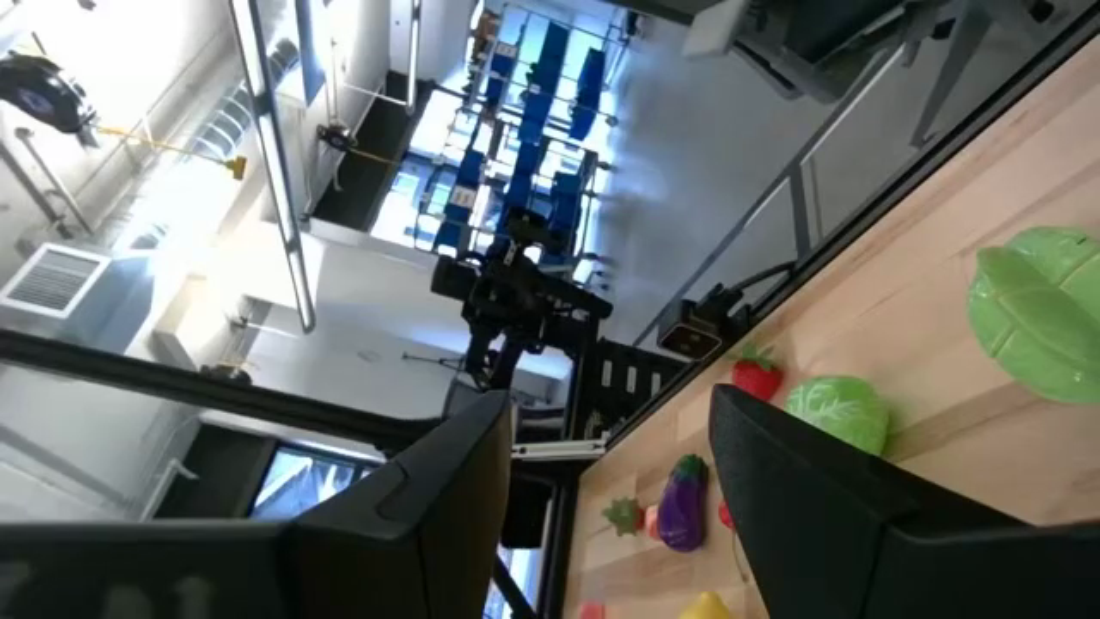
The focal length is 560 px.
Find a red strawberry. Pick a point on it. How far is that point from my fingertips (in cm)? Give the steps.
Where the fingertips would meet: pixel (607, 412), depth ≈ 11.0 cm
Red strawberry: pixel (758, 377), depth ≈ 38.4 cm
Ahead = object depth − fingertip depth = 38.4 − 11.0 = 27.4 cm
Right of the fingertips ≈ 13.0 cm
Down from the fingertips ≈ 2.4 cm
Total distance = √(ahead² + right² + down²) = √(27.4² + 13.0² + 2.4²) = 30.4 cm
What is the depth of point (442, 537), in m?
0.06
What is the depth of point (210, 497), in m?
3.77
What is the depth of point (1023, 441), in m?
0.22
